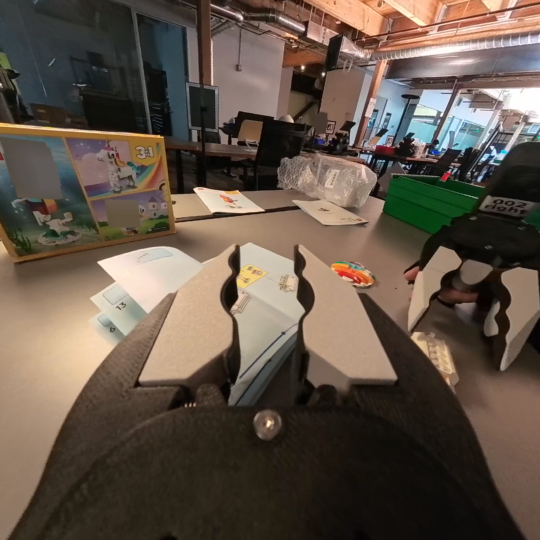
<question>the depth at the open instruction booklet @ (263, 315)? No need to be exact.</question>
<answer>19 cm</answer>
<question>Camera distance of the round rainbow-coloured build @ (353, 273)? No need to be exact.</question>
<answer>33 cm</answer>
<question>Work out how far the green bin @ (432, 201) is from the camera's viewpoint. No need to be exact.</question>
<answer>53 cm</answer>
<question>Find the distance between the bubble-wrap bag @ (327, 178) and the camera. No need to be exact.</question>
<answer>65 cm</answer>
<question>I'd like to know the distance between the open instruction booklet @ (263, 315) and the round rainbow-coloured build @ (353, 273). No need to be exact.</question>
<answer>19 cm</answer>
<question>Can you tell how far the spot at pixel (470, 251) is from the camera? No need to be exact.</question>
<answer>24 cm</answer>
